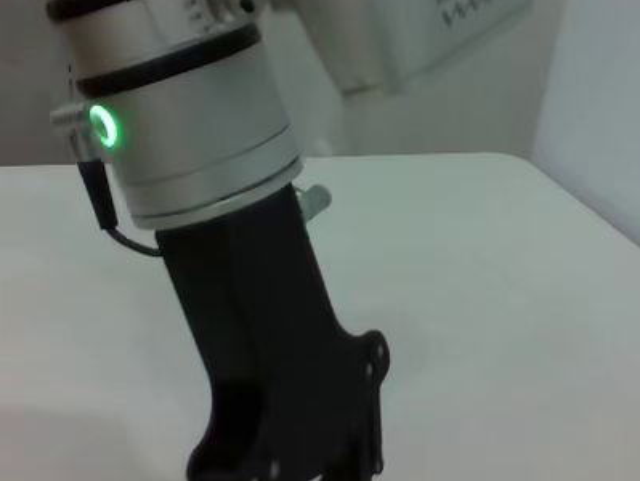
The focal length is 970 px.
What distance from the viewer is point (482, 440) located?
0.47 m

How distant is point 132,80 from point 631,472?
1.017ft

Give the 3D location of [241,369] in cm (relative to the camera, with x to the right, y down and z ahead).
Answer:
(-2.5, 4.0, 30.6)

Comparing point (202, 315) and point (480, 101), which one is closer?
point (202, 315)

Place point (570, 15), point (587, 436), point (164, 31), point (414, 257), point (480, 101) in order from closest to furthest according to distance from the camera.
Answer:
point (164, 31), point (587, 436), point (414, 257), point (570, 15), point (480, 101)

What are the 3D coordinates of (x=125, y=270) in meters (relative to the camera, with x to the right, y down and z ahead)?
(-0.115, 0.018, 0.581)

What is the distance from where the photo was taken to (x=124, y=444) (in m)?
0.44

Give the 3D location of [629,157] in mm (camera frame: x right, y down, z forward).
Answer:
(225, -60, 702)

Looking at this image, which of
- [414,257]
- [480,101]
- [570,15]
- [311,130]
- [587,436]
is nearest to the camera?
[587,436]

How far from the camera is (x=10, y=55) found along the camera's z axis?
5.884 feet

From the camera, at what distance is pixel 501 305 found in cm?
58.6

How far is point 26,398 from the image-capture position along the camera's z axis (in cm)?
46.4

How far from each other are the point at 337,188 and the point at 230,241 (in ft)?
1.43

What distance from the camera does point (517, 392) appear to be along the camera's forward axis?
0.51 meters

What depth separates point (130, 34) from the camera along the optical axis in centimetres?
27.1

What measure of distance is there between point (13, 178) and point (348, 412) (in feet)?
1.41

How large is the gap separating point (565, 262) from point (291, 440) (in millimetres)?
383

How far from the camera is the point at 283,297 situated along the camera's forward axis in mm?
304

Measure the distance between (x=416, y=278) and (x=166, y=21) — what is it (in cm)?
36.1

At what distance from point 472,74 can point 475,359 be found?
68.0 cm

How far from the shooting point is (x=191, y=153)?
28.2 centimetres

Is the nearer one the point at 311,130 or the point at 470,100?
the point at 470,100

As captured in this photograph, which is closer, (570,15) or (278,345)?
(278,345)
